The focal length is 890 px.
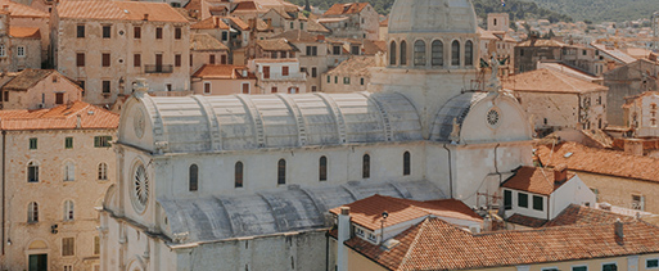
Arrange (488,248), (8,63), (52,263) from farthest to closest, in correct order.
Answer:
(8,63) > (52,263) > (488,248)

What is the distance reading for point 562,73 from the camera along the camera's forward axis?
71416mm

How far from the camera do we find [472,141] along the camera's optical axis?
43.2 metres

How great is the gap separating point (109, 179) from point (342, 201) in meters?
16.6

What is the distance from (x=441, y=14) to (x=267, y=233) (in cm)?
1574

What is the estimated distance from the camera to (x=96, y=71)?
63.9 metres

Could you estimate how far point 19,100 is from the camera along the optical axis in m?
57.8

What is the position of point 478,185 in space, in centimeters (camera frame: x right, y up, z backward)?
(722, -243, -4359)

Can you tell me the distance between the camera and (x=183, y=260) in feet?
117

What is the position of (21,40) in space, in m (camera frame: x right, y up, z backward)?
(-23.31, 7.19, -65.74)

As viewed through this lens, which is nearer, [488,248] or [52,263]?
[488,248]

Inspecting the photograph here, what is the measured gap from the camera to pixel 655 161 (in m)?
46.7

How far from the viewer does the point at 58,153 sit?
4935 centimetres

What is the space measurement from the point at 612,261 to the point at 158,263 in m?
18.6

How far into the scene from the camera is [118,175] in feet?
138

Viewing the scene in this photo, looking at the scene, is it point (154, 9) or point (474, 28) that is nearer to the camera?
point (474, 28)

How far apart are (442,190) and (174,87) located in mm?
30247

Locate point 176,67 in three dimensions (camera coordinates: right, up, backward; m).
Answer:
(-11.86, 5.28, -68.13)

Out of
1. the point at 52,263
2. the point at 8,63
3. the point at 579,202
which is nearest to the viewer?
the point at 579,202

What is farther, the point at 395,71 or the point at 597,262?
the point at 395,71

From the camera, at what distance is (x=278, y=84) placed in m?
75.7

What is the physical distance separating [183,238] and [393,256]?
340 inches

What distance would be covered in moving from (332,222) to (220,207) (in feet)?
16.3
